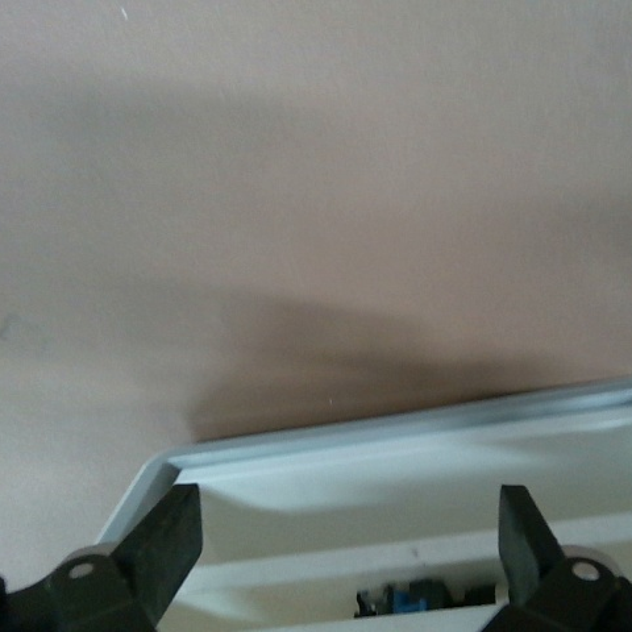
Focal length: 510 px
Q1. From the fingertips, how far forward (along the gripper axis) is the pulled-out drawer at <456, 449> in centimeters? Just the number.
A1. 10.1

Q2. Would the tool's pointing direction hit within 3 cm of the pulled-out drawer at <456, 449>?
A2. Nope

